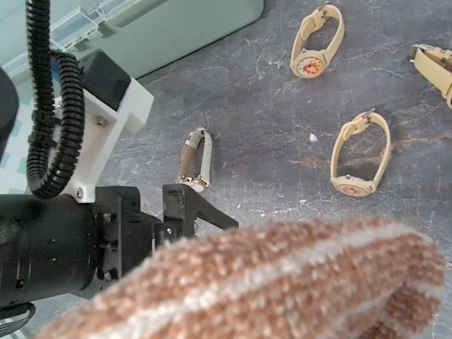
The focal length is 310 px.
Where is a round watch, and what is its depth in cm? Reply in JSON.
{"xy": [308, 62], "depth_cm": 32.2}
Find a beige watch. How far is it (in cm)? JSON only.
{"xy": [350, 186], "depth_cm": 27.2}
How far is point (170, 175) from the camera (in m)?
0.409
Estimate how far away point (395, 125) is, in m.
0.294
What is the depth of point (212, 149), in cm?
38.6
